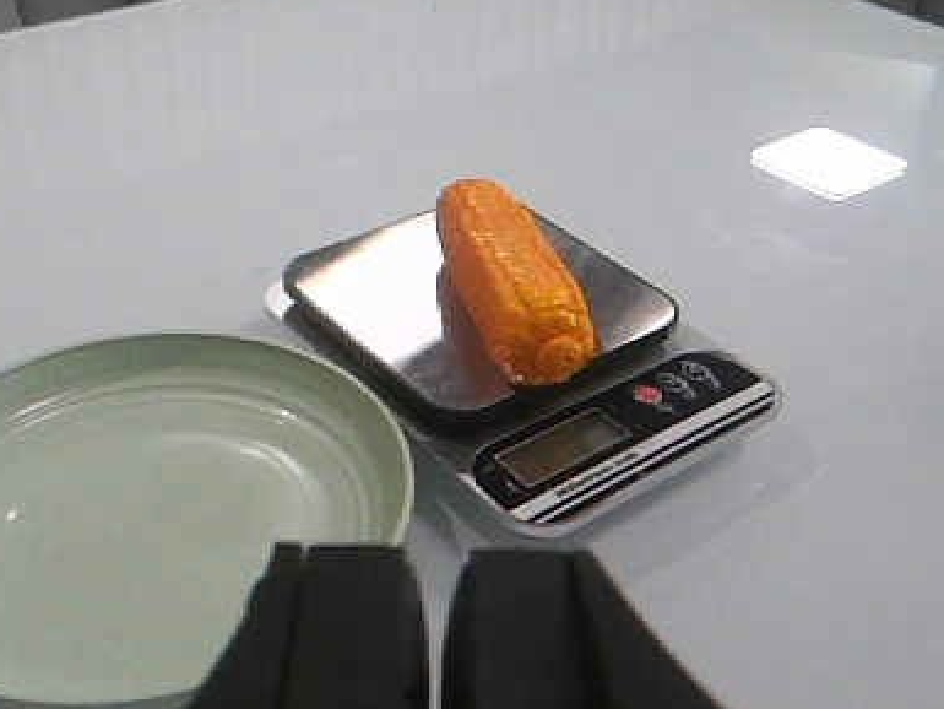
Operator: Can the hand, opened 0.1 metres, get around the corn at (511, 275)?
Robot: Yes
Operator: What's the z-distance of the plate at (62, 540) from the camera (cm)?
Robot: 44.2 centimetres
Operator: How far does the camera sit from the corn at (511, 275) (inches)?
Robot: 18.5 inches
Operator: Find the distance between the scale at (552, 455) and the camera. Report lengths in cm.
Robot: 46.3 centimetres
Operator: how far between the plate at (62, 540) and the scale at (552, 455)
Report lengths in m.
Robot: 0.185 metres
